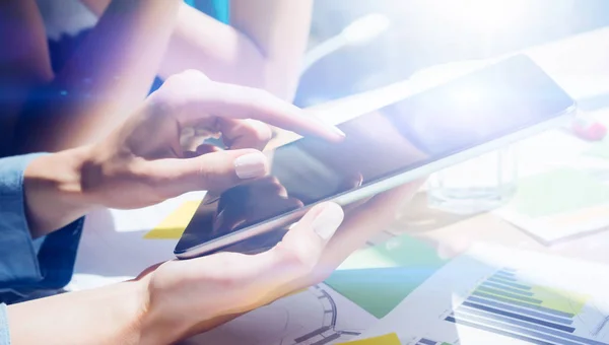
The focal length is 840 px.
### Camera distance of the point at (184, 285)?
It's 428 mm away.

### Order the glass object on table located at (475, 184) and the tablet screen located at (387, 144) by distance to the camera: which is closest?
The tablet screen is closer to the camera.

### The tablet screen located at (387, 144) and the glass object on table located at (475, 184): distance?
About 129 mm, straight-line.

